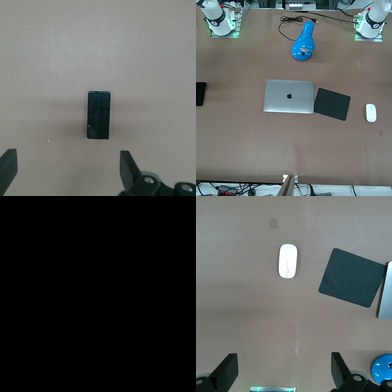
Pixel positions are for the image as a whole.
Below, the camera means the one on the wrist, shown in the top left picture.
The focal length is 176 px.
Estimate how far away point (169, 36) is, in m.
0.54
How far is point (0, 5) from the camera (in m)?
0.54
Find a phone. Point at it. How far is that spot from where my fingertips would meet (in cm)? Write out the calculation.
Where the fingertips would meet: pixel (70, 154), depth ~ 16.4 cm
Phone: pixel (98, 114), depth ~ 55.9 cm
Ahead = object depth - fingertip depth = 55.9 - 16.4 = 39.5 cm
Right of the fingertips ~ 6.4 cm
Down from the fingertips ~ 1.7 cm
Straight-line distance = sqrt(ahead**2 + right**2 + down**2) = sqrt(39.5**2 + 6.4**2 + 1.7**2) = 40.1 cm
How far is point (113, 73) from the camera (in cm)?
55.7
